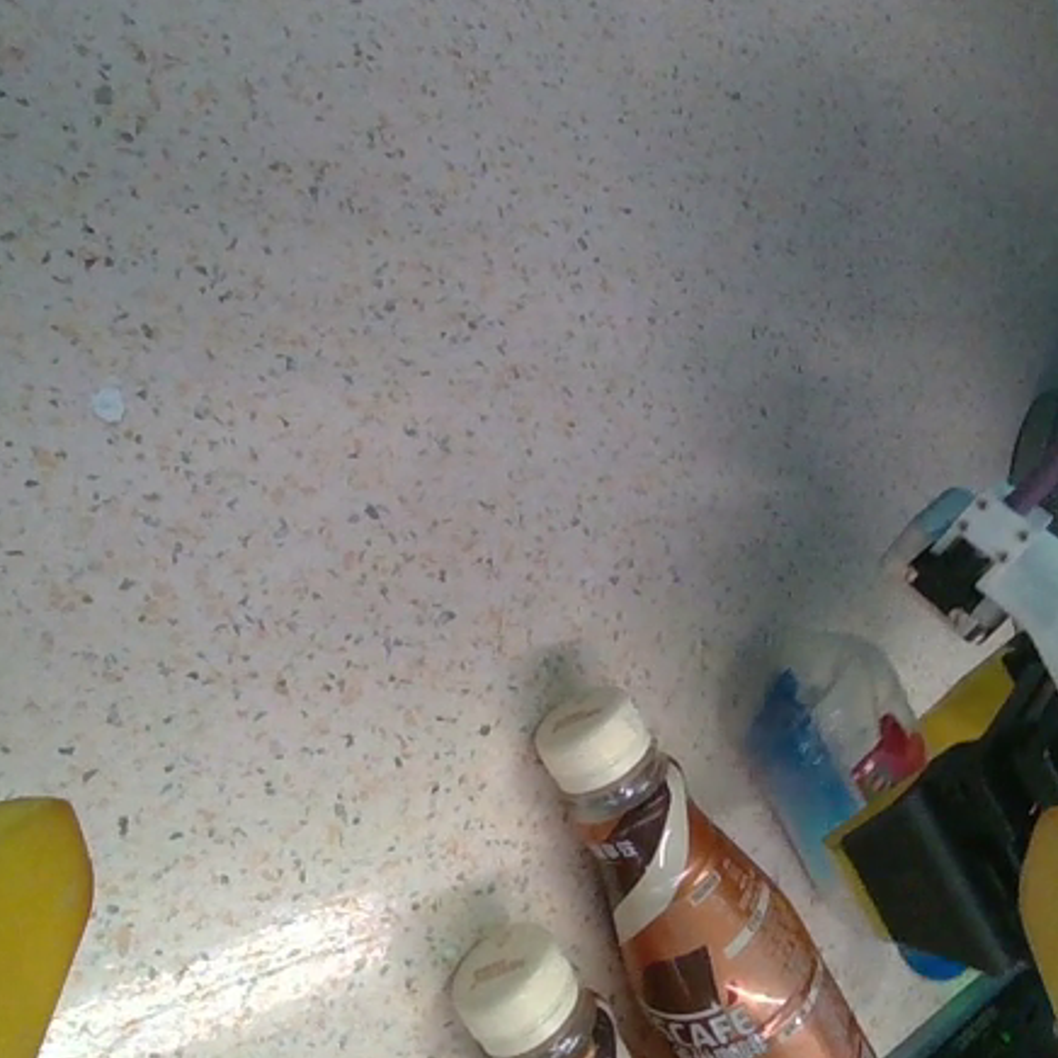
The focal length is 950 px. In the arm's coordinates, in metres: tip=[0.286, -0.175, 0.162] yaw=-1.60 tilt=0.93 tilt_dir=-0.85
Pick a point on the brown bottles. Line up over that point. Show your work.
Brown bottles: pixel (535, 1000)
Spot straight below the gripper: (67, 719)
Gap right in the picture ≈ 0.110 m
Gap up in the picture ≈ -0.080 m
Picture right, in the arm's axes = (cos(yaw), sin(yaw)) = (cos(-1.60), sin(-1.60)) = (-0.029, -1.000)
Picture up, in the arm's axes = (-sin(yaw), cos(yaw)) = (1.000, -0.029)
Move = gap right × picture right + gap up × picture up = 0.110 × (-0.029, -1.000) + (-0.080) × (1.000, -0.029) = (-0.083, -0.108) m
Target = tip + move = (0.286, -0.175) + (-0.083, -0.108) = (0.203, -0.283) m
Length of the move = √((-0.083)² + (-0.108)²) = 0.136 m
Lined up already (within 0.02 m)? 0.136 ≥ 0.02, so no
